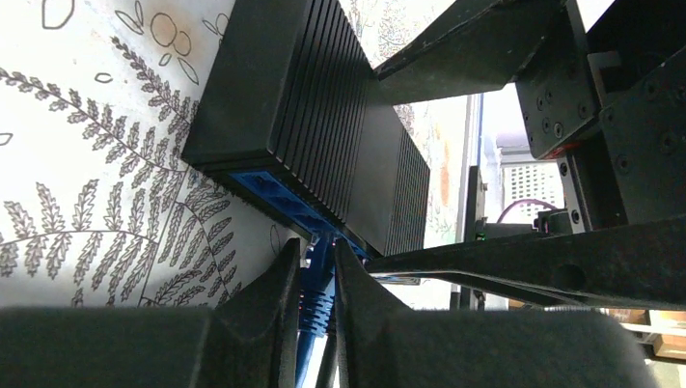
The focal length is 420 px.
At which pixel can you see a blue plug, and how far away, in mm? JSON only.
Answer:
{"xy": [317, 288], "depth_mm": 138}

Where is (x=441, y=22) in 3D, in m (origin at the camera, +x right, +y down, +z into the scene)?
(0.036, -0.063, 0.153)

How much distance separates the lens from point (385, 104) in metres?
0.174

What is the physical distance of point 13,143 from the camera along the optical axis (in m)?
0.072

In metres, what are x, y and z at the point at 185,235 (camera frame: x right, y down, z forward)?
(-0.042, 0.011, 0.109)

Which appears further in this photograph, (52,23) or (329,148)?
(329,148)

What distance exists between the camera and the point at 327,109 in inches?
4.94

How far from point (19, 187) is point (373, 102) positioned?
0.119 meters

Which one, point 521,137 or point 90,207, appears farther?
point 521,137

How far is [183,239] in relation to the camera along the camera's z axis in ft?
0.357

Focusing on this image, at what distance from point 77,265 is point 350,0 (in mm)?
181

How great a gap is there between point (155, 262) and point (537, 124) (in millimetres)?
156

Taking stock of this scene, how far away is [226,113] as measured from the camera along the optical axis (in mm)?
108

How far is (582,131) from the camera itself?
15.3cm

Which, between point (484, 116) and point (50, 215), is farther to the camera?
point (484, 116)

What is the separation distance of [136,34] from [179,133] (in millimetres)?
26

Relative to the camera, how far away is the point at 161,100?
103 mm

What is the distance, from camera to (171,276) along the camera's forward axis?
0.105 meters
